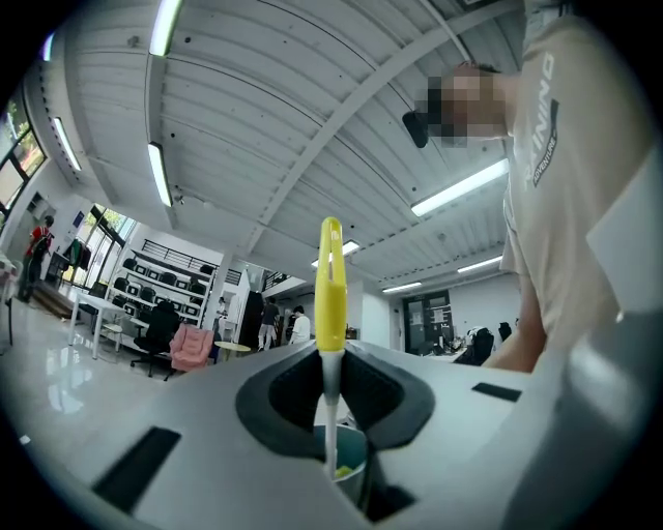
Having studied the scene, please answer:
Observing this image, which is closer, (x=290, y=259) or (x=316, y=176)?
(x=316, y=176)

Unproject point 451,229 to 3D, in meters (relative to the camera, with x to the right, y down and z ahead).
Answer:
(2.183, -0.630, 2.384)

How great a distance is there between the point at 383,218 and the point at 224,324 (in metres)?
6.301

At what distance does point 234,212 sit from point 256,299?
17.070 ft

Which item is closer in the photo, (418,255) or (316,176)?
(316,176)

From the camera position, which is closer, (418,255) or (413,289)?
(418,255)

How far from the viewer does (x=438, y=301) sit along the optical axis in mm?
4803

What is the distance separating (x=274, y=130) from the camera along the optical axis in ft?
4.171

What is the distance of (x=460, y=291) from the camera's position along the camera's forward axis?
4.279m

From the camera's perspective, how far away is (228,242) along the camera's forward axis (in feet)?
11.146

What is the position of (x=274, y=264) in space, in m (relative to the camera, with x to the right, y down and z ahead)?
(-1.495, 0.011, 4.029)

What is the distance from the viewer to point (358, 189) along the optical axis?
1939mm

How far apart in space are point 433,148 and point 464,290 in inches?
192.41

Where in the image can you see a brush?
[329, 301]

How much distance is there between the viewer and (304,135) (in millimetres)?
1327

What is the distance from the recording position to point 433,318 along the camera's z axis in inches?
188.00

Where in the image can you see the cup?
(347, 467)

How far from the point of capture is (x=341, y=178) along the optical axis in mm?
1801

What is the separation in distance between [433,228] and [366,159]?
1.612m
